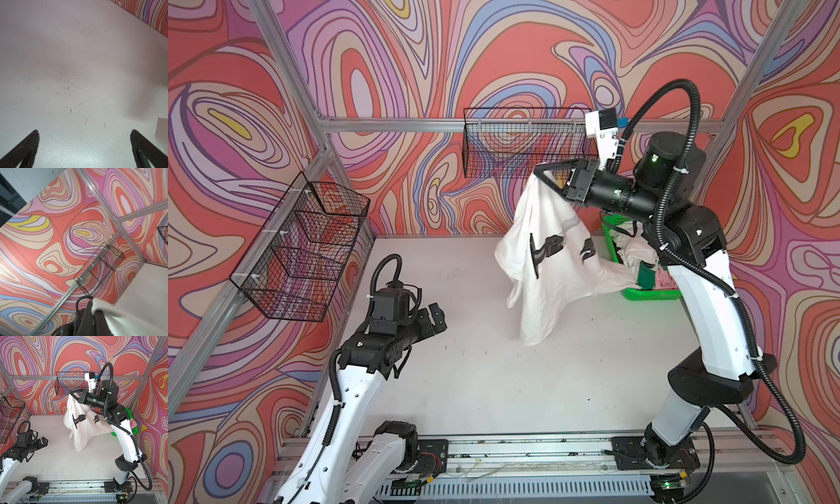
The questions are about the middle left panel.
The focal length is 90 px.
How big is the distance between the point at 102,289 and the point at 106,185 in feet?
2.426

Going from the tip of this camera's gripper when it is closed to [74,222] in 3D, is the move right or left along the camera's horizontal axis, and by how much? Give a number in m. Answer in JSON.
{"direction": "left", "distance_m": 0.073}

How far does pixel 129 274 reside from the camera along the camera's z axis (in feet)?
2.801

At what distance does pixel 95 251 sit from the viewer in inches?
29.41

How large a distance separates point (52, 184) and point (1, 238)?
0.436 m

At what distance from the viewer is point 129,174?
1.488ft

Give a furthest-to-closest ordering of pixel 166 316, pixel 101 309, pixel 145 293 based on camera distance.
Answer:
pixel 145 293
pixel 166 316
pixel 101 309

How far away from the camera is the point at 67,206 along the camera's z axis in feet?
2.198

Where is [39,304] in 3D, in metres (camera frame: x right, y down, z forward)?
(-0.302, 0.343, 0.680)

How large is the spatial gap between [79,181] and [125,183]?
0.334 m

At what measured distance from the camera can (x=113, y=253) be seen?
0.778 metres

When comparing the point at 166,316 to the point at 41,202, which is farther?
the point at 41,202

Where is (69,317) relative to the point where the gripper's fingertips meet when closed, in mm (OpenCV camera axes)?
(-119, 425, 647)

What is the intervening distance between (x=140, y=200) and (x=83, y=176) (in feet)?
1.390

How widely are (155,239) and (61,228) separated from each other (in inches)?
25.86

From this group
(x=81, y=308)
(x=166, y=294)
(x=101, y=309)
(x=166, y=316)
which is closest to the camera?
(x=101, y=309)

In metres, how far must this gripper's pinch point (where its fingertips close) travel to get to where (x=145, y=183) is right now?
0.565

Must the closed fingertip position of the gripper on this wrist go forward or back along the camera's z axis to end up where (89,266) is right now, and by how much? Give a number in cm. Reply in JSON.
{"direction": "forward", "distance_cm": 62.7}

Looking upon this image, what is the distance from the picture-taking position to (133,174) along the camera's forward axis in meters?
0.439

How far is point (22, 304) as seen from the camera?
65.5 cm

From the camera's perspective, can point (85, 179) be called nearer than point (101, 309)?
No

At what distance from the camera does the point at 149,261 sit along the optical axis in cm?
81.9

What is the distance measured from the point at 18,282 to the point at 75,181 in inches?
29.16

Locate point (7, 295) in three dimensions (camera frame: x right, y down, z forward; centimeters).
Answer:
(-47.3, 25.4, 63.0)

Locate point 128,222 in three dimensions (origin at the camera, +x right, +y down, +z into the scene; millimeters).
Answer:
(341, -208, 686)

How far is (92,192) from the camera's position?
703 millimetres
